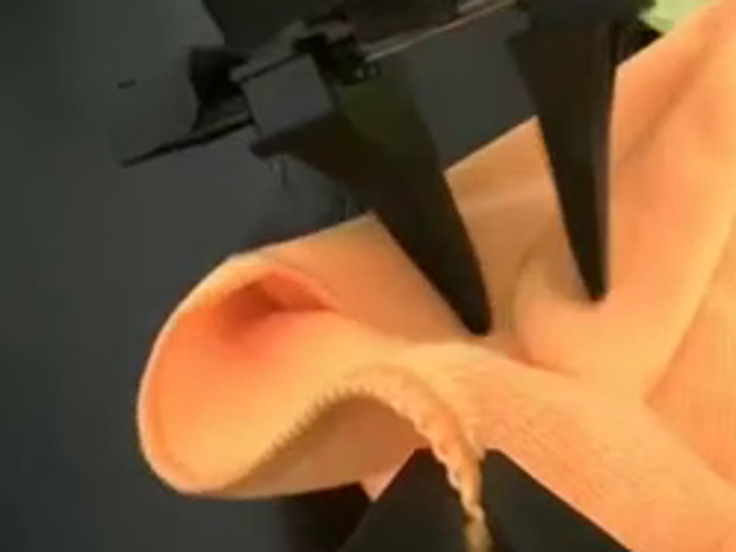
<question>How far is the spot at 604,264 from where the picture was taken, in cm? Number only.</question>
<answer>25.0</answer>
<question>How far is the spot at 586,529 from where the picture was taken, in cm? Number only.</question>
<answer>8.2</answer>
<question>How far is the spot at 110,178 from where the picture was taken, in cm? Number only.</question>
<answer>34.9</answer>
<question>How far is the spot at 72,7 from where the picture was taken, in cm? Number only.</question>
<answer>42.4</answer>
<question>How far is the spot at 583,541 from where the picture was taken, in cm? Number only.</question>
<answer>7.9</answer>
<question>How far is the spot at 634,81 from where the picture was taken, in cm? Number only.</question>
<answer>28.4</answer>
